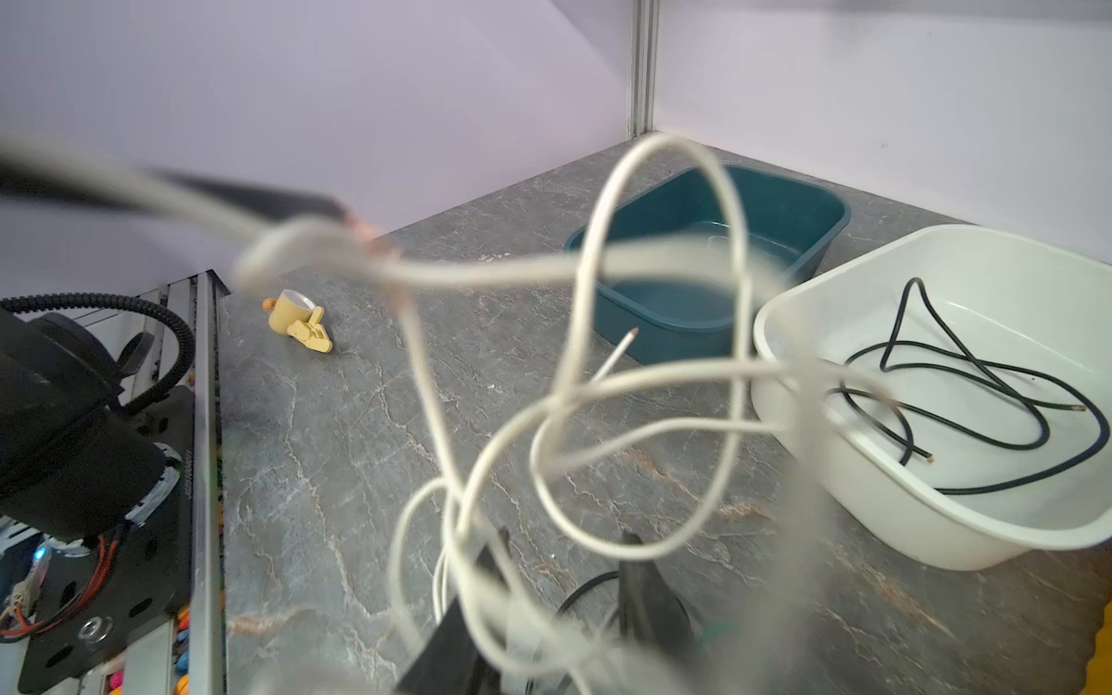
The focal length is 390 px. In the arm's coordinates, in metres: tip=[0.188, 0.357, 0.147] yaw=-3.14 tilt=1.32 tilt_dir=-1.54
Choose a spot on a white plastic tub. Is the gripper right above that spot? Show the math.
White plastic tub: pixel (1021, 297)
Going straight down, the gripper lands at: (591, 679)
Offset right in the picture ≈ 0.335 m
Offset up in the picture ≈ 0.194 m
Picture right, in the arm's axes = (cos(yaw), sin(yaw)) = (cos(-3.14), sin(-3.14)) = (-1.000, -0.002)
Picture up, in the arm's axes = (-sin(yaw), cos(yaw)) = (0.002, -1.000)
Move = offset right × picture right + offset up × picture up = 0.335 × (-1.000, -0.002) + 0.194 × (0.002, -1.000) = (-0.335, -0.195) m
Goal = tip + move = (0.188, 0.357) + (-0.335, -0.195) = (-0.147, 0.162) m
Distance to move = √((-0.335)² + (-0.195)²) = 0.388 m
Lined up (within 0.02 m)? 0.388 ≥ 0.02, so no
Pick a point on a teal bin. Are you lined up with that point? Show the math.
Teal bin: pixel (797, 215)
Going straight down, the gripper lands at: (591, 679)
Offset right in the picture ≈ 0.228 m
Offset up in the picture ≈ 0.324 m
Picture right, in the arm's axes = (cos(yaw), sin(yaw)) = (cos(-3.14), sin(-3.14)) = (-1.000, -0.002)
Picture up, in the arm's axes = (-sin(yaw), cos(yaw)) = (0.002, -1.000)
Move = offset right × picture right + offset up × picture up = 0.228 × (-1.000, -0.002) + 0.324 × (0.002, -1.000) = (-0.227, -0.324) m
Goal = tip + move = (0.188, 0.357) + (-0.227, -0.324) = (-0.039, 0.033) m
Distance to move = √((-0.227)² + (-0.324)²) = 0.396 m
Lined up (within 0.02 m)? 0.396 ≥ 0.02, so no
